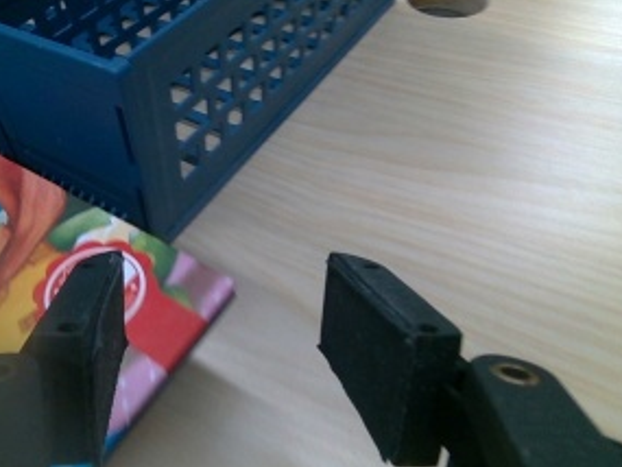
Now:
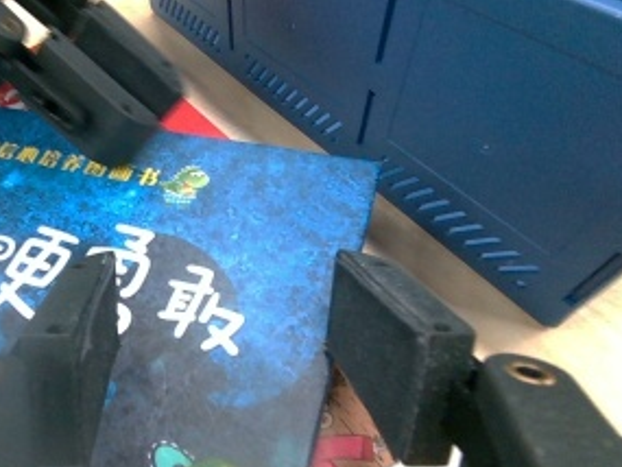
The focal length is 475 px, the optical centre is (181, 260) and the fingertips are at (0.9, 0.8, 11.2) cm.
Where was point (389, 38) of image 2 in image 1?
out of view
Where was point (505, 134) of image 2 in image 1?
[62, 129]
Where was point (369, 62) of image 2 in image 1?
out of view
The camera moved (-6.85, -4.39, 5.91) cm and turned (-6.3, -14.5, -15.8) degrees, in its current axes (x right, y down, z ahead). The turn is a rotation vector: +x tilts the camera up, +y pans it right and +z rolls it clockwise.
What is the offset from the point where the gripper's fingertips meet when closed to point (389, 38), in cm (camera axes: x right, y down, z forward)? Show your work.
Same point in image 1: out of view, so can't triangulate
Depth by eye ≈ 13.9 cm
Right of the camera ≈ 6.2 cm
Down from the camera ≈ -6.6 cm
From the fingertips = (right, down, depth) - fingertips = (6.2, -6.6, 13.9) - (0.9, 0.8, 11.2) = (5.3, -7.4, 2.7) cm
Is that point where the fingertips would close? no
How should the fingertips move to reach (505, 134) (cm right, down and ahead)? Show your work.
Same point in image 1: (62, 129)
Lens distortion: small
Corrected for the turn = (62, 129) rotated by (6.3, 14.5, 15.8) degrees = (229, 63)
Disparity in x = 229 - 505 = -276 px
Pixels from centre = 229 - 181 = 48 px
Depth = (focal length × move right - pixels from centre × move ahead) / disparity = (475 × (-6.85) - 48 × 5.91) / (-276) = (-3253.75 - 283.68) / (-276) = -3537.43 / (-276) = 12.8 cm
Right of the camera = (x - centre x) × depth / focal length = (505 - 181) × 12.8 / 475 = 8.7 cm
Down from the camera = (y - centre y) × depth / focal length = (134 - 260) × 12.8 / 475 = -3.4 cm
From the fingertips = (right, down, depth) - fingertips = (8.7, -3.4, 12.8) - (0.9, 0.8, 11.2) = (7.8, -4.2, 1.6) cm
Is that point where the fingertips would close? no
